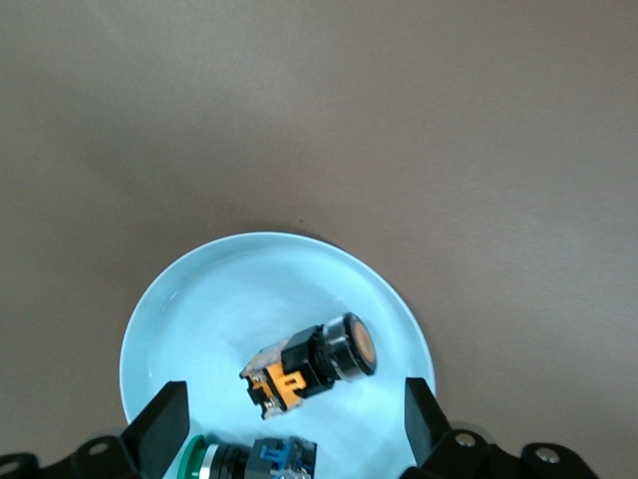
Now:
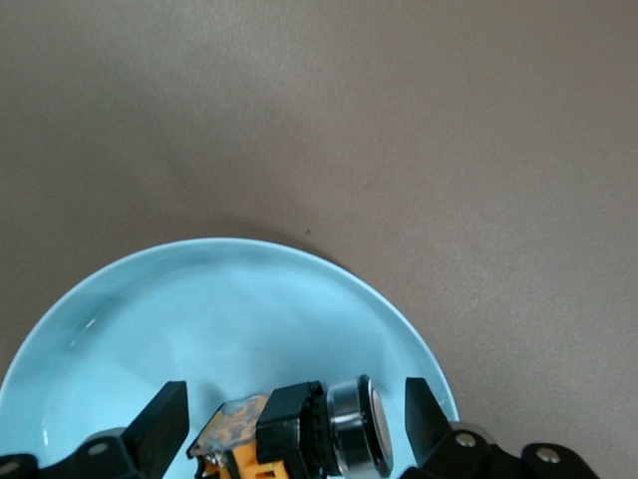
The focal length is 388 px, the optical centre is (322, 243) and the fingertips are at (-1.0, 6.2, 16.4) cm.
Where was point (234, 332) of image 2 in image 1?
[263, 298]
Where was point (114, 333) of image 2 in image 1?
[187, 304]
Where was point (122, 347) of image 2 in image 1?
[193, 313]
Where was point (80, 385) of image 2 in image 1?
[169, 340]
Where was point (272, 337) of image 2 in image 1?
[288, 298]
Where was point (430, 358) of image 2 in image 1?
[401, 304]
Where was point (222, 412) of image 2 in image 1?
[261, 353]
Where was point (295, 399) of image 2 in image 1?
[305, 335]
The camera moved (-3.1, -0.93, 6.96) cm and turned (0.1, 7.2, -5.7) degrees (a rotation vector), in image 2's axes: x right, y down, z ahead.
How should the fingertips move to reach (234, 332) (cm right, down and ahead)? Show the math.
Same point in image 1: (263, 298)
Lens distortion: small
Corrected for the turn = (263, 298) rotated by (-0.1, -7.2, 5.7) degrees = (206, 291)
Parallax in y = 291 - 332 = -41 px
Pixels from centre = 291 - 243 = 48 px
Depth = (focal length * move down - pixels from centre * move ahead) / parallax = (388 * (-0.93) - 48 * 6.96) / (-41) = (-360.84 - 334.08) / (-41) = -694.92 / (-41) = 16.9 cm
Right of the camera = (x - centre x) * depth / focal length = (234 - 322) * 16.9 / 388 = -3.8 cm
Down from the camera = (y - centre y) * depth / focal length = (332 - 243) * 16.9 / 388 = 3.9 cm
From the fingertips = (right, down, depth) - fingertips = (-3.8, 3.9, 16.9) - (-1.0, 6.2, 16.4) = (-2.8, -2.3, 0.5) cm
Between the fingers? no
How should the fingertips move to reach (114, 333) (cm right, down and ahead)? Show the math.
Same point in image 1: (187, 304)
Lens distortion: small
Corrected for the turn = (187, 304) rotated by (-0.1, -7.2, 5.7) degrees = (124, 291)
Parallax in y = 291 - 333 = -42 px
Pixels from centre = 291 - 243 = 48 px
Depth = (focal length * move down - pixels from centre * move ahead) / parallax = (388 * (-0.93) - 48 * 6.96) / (-42) = (-360.84 - 334.08) / (-42) = -694.92 / (-42) = 16.5 cm
Right of the camera ~ -9.0 cm
Down from the camera ~ 3.9 cm
From the fingertips = (right, down, depth) - fingertips = (-9.0, 3.9, 16.5) - (-1.0, 6.2, 16.4) = (-8.0, -2.3, 0.1) cm
Between the fingers? no
